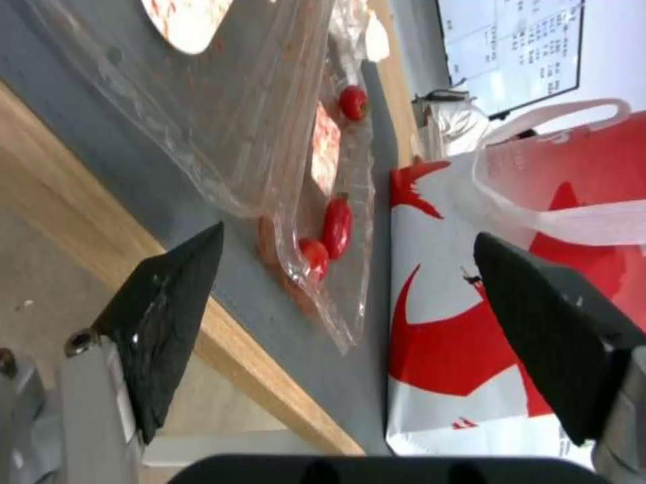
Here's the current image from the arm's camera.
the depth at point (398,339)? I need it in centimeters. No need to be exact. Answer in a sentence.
In this image, the depth of point (398,339) is roughly 35 cm.
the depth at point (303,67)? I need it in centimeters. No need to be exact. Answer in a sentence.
In this image, the depth of point (303,67) is roughly 22 cm.
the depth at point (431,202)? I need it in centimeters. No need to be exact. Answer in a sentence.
In this image, the depth of point (431,202) is roughly 39 cm.
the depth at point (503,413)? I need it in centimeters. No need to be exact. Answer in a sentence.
In this image, the depth of point (503,413) is roughly 27 cm.
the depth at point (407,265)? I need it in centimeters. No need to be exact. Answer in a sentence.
In this image, the depth of point (407,265) is roughly 38 cm.
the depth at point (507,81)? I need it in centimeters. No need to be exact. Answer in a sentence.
In this image, the depth of point (507,81) is roughly 282 cm.
